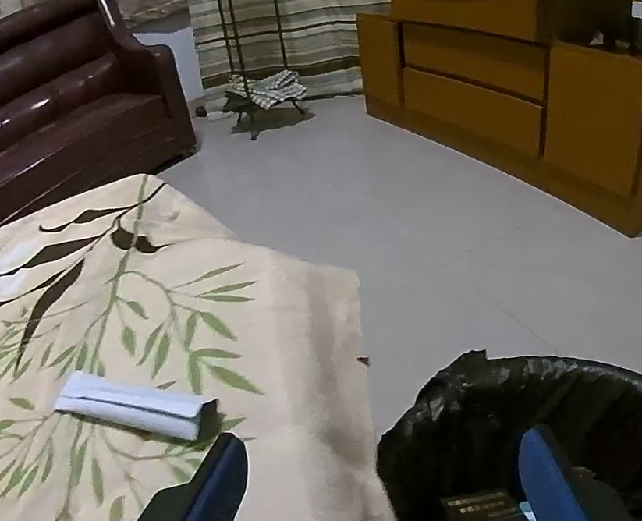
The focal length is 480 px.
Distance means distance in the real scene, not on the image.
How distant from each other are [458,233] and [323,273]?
3.564ft

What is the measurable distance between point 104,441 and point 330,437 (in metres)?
0.10

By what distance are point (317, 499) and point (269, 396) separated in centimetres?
4.9

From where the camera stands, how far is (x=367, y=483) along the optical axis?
0.573 ft

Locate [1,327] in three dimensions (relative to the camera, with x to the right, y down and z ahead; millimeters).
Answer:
(-211, 36, 260)

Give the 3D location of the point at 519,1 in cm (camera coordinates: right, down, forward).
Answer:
(51.6, -73.9, 110.7)

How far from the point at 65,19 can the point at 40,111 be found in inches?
21.01

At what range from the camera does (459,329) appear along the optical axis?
99.8cm

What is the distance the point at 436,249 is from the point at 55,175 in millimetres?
1453

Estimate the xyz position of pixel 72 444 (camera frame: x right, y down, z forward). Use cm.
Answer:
(-11.1, 7.5, 17.9)

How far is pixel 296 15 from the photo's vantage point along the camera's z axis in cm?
213.6

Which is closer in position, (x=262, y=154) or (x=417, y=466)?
(x=417, y=466)

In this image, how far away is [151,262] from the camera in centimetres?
28.3

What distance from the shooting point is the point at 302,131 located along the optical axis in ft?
6.95

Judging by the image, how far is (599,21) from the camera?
1.12 m

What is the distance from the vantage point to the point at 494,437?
0.30 metres

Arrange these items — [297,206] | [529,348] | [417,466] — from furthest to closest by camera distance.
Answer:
1. [297,206]
2. [529,348]
3. [417,466]

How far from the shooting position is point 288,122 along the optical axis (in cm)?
223.9

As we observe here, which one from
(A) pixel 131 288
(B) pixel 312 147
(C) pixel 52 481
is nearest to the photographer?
(C) pixel 52 481

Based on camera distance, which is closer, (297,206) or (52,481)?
(52,481)

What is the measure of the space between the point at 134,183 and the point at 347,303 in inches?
11.90

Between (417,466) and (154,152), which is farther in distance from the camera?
(154,152)

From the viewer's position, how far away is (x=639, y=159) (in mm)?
1021
